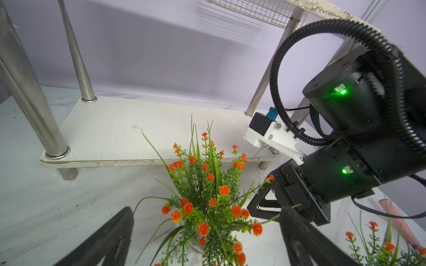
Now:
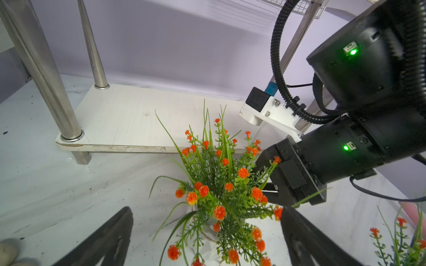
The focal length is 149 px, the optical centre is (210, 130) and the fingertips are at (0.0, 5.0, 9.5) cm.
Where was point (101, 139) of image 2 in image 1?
[88, 155]
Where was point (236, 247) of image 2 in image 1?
[220, 260]
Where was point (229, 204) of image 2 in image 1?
[213, 218]
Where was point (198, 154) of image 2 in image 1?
[184, 169]
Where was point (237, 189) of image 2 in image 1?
[220, 204]
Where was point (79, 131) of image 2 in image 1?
[64, 148]
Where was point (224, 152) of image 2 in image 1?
[211, 165]
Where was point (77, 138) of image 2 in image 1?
[63, 155]
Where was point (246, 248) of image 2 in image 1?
[230, 261]
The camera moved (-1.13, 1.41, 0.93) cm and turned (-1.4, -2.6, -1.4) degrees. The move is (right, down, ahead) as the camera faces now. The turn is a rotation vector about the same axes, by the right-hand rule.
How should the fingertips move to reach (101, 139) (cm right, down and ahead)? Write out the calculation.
Same point in image 1: (88, 155)
Lens distortion: small
Without the rotation = (88, 155) rotated by (1.4, 2.6, 1.4) degrees = (99, 148)
Disparity in y = 148 - 139 = 9 px, too small to triangulate
Depth by eye ≈ 25.8 cm
Right of the camera ≈ -18.8 cm
Down from the camera ≈ 1.4 cm
From the fingertips = (right, down, depth) - fingertips = (-18.8, 1.4, 25.8) - (0.0, 5.0, 9.5) = (-18.8, -3.6, 16.3) cm
Would the fingertips close on that exact spot? no
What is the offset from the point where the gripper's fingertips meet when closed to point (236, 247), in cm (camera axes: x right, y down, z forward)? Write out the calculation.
Same point in image 1: (220, 260)
Lens distortion: small
Without the rotation = (220, 260) rotated by (1.4, 2.6, 1.4) degrees = (223, 254)
Disparity in x = 223 - 236 = -13 px
Pixels from centre = 223 - 210 = 13 px
Depth = (focal length * move right - pixels from centre * move ahead) / disparity = (149 * (-1.13) - 13 * 0.93) / (-13) = (-168.37 - 12.09) / (-13) = -180.46 / (-13) = 13.9 cm
Right of the camera ≈ 2.4 cm
Down from the camera ≈ 10.2 cm
From the fingertips = (right, down, depth) - fingertips = (2.4, 10.2, 13.9) - (0.0, 5.0, 9.5) = (2.4, 5.2, 4.4) cm
Would the fingertips close on that exact spot? no
